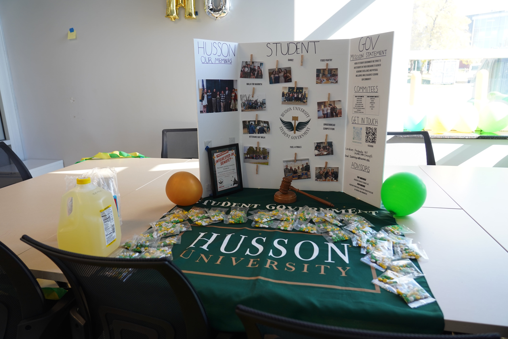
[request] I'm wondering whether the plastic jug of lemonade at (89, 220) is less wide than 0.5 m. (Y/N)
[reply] Y
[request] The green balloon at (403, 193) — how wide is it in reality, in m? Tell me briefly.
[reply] 0.19 m wide.
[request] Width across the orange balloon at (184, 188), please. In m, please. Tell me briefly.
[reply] Roughly 0.15 m.
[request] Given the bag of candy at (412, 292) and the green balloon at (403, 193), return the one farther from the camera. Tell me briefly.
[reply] The more distant is the green balloon.
